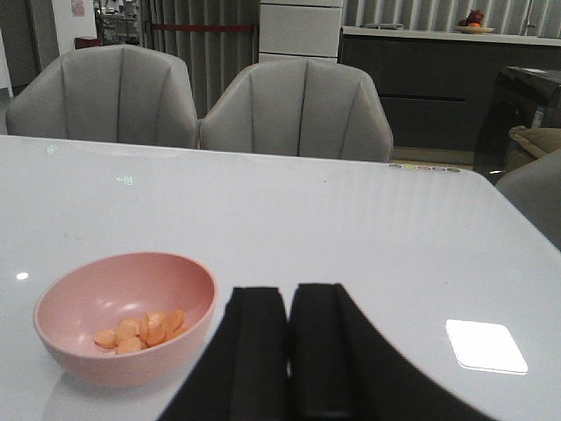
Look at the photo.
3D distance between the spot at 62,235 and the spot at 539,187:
29in
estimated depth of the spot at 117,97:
46in
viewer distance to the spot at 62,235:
22in
